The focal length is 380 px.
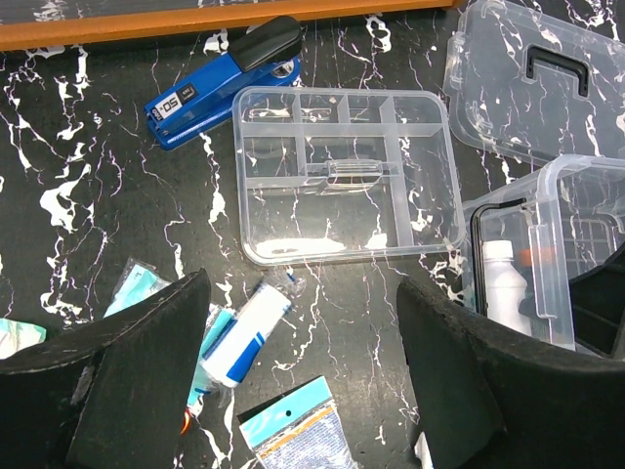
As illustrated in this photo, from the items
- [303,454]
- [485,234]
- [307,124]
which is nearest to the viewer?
[303,454]

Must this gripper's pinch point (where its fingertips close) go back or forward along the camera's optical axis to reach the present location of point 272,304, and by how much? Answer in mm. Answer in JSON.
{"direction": "forward", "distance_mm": 152}

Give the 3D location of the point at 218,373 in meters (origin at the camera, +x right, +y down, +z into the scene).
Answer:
(-0.064, 0.101, 0.282)

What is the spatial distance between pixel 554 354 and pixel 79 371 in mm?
89

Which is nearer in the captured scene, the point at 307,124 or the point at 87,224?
the point at 87,224

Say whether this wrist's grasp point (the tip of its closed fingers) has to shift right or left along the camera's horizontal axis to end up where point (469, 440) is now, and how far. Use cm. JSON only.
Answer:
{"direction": "right", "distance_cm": 3.7}

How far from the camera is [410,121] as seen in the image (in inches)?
15.32

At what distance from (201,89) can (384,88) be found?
187 millimetres

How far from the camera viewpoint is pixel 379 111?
1.231 feet

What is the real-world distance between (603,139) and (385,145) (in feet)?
0.90

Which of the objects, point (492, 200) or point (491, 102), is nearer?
point (492, 200)

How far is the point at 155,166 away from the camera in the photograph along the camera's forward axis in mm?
328

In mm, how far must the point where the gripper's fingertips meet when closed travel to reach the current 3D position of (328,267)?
197

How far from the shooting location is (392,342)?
1.133ft

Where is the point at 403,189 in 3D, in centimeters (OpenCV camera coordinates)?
(9.5, -4.7, 37.1)

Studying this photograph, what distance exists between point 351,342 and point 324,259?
0.252 ft

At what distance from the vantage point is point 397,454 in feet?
1.08

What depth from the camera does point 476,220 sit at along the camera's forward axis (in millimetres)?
299

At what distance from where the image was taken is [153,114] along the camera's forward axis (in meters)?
0.30

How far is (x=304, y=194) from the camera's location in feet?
1.15

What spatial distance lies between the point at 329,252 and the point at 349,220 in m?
0.04

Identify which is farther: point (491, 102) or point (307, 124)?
point (491, 102)

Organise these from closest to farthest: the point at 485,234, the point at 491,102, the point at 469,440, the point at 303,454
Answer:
1. the point at 469,440
2. the point at 303,454
3. the point at 485,234
4. the point at 491,102

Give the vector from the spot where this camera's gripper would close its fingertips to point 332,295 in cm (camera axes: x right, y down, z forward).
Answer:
(2.6, 3.3, 19.2)

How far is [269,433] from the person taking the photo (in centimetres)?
30.0

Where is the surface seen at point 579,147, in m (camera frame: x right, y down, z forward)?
(0.310, -0.102, 0.428)

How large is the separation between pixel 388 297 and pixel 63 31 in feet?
1.16
